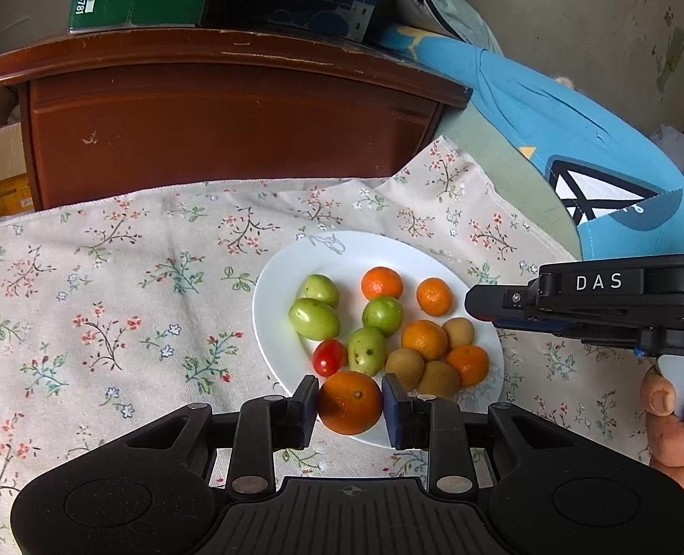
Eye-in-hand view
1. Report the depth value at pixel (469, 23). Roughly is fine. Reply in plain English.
Estimated at 15in.
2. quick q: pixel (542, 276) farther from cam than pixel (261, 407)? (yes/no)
Yes.
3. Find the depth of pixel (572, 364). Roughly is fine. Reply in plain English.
It's roughly 11in from the lens.
